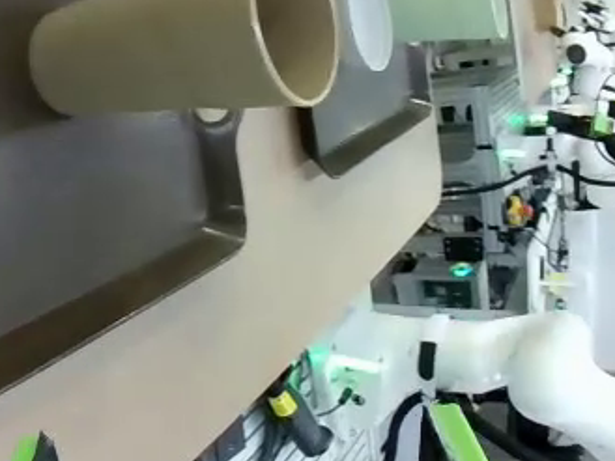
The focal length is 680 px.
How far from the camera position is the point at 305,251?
67.8 centimetres

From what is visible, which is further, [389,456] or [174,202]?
[389,456]

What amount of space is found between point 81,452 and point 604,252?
7.510 feet

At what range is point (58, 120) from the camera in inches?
15.08

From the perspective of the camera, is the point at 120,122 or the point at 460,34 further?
the point at 460,34

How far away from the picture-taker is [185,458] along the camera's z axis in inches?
20.02

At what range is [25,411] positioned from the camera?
36.7 cm

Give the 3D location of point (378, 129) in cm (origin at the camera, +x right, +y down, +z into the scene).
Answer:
(8.8, -12.2, 82.3)

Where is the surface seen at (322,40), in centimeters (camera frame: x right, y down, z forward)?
(0.9, -10.1, 35.1)

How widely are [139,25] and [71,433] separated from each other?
0.845 ft

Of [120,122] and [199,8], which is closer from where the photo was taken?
[199,8]

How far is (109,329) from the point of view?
0.39 metres

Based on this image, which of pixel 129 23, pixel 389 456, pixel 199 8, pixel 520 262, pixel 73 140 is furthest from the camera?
pixel 520 262

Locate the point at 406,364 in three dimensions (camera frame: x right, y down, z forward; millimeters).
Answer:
(149, 199, 989)

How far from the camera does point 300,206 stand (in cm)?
66.7

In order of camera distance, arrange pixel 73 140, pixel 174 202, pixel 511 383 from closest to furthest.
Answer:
pixel 73 140 → pixel 174 202 → pixel 511 383

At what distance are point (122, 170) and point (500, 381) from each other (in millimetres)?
679

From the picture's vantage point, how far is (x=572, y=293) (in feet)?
7.78

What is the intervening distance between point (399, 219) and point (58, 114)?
1.986 feet

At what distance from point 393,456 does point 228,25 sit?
3.542 feet

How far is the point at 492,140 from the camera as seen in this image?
7.412 ft

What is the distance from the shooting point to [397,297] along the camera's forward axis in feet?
11.59

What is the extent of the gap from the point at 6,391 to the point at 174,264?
0.17 metres
